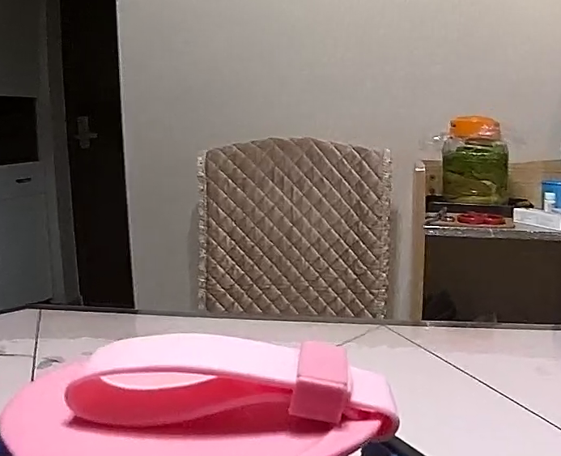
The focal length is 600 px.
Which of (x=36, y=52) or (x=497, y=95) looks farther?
(x=36, y=52)

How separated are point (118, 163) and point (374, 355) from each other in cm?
273.9

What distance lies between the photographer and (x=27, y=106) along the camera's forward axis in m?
3.036

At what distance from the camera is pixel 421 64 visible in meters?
1.319

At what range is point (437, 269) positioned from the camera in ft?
4.115

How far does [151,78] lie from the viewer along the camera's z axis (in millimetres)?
1477

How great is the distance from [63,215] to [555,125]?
8.625ft

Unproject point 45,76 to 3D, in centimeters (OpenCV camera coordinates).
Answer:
(-124.8, -85.5, 305.8)

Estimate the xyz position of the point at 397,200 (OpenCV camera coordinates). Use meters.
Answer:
(0.263, -0.064, 1.345)

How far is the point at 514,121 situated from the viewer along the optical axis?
128.4cm

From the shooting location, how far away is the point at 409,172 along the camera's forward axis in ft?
4.428

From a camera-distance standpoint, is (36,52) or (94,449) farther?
(36,52)

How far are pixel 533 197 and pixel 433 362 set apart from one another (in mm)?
887

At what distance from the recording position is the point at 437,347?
0.576 metres

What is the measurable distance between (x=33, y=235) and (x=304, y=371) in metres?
3.117

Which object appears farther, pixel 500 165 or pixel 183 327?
pixel 500 165

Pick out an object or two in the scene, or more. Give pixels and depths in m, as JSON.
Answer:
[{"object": "table", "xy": [549, 391], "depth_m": 0.457}]

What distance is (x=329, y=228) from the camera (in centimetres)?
127.4
